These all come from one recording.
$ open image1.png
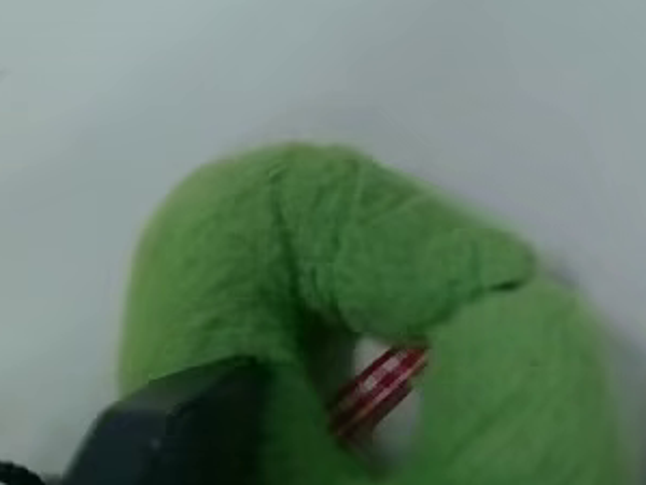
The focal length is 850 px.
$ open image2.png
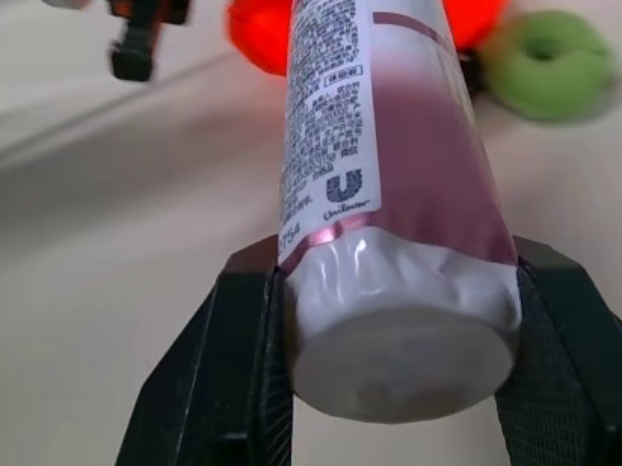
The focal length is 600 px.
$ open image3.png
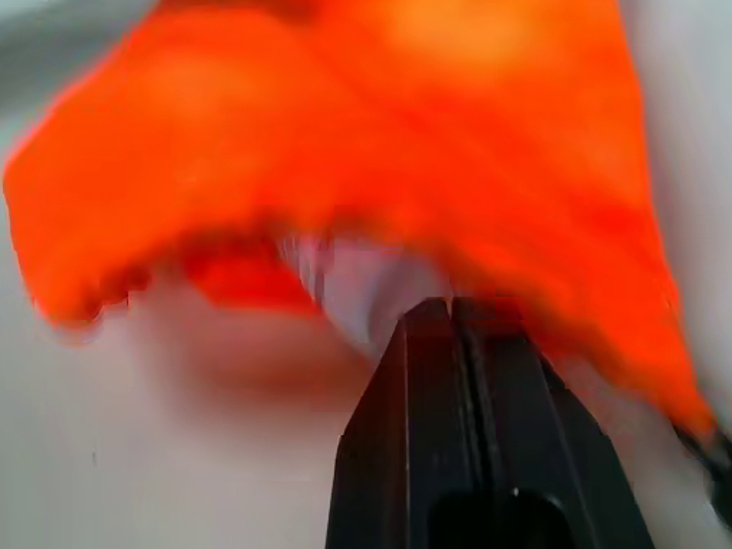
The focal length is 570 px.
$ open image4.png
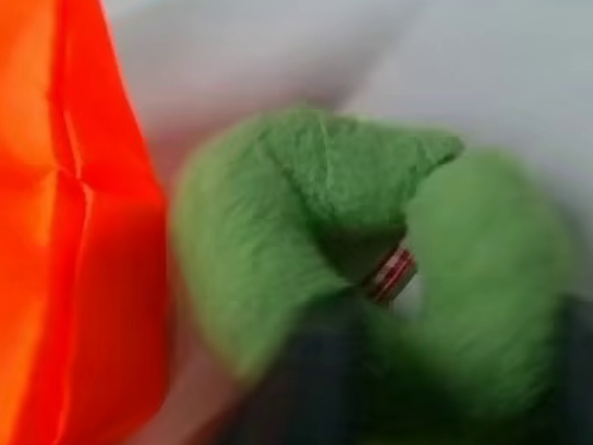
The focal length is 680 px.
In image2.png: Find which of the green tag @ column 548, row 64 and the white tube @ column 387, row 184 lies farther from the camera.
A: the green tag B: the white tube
A
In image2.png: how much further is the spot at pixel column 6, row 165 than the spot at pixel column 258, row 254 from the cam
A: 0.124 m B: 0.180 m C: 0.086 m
B
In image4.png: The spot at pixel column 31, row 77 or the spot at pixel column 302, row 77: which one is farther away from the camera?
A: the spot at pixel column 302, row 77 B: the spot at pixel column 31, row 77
A
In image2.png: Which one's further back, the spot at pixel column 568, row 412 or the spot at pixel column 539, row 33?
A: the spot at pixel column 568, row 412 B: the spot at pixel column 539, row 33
B
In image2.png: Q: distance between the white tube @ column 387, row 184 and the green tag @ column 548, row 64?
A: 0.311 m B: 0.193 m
B
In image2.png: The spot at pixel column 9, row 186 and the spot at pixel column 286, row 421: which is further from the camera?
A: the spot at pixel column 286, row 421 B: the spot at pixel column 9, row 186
B
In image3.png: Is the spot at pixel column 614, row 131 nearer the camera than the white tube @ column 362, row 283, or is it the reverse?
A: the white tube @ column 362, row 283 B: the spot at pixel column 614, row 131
A
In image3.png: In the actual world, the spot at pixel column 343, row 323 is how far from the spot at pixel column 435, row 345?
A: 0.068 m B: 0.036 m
B
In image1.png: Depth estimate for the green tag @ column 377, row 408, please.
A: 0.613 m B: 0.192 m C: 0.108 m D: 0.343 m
C
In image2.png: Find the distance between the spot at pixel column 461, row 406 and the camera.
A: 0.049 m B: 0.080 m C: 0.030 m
B
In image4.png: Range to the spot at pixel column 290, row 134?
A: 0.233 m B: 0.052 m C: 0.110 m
C
